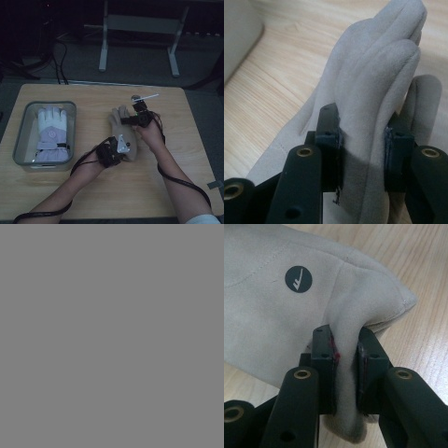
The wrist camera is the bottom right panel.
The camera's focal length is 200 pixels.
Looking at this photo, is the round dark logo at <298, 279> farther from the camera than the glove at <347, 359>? yep
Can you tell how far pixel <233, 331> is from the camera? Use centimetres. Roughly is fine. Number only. 12
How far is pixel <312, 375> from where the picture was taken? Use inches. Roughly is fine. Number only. 3
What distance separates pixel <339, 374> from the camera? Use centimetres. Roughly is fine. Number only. 9
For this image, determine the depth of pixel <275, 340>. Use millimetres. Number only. 121
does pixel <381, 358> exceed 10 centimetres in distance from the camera nope
